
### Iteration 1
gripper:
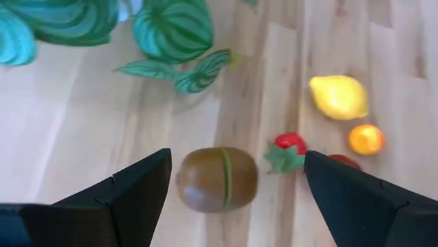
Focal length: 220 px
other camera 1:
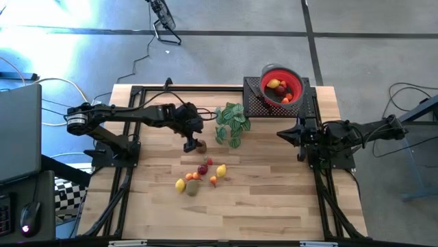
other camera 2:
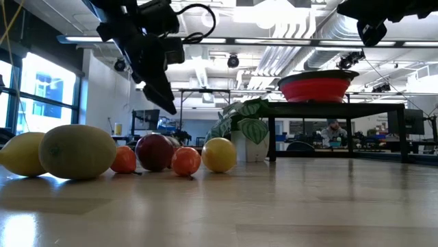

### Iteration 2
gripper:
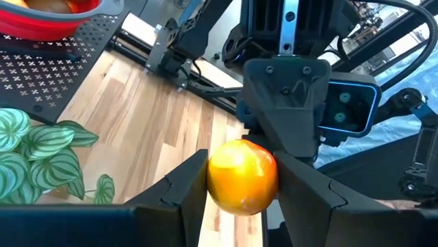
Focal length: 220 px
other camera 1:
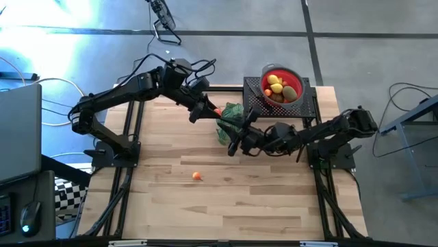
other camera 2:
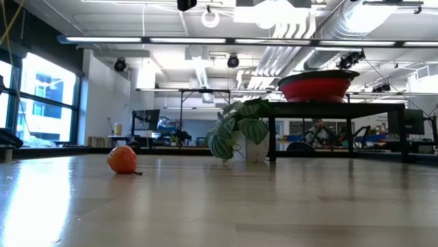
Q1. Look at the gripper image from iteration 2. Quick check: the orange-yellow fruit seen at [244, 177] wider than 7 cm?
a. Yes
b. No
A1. b

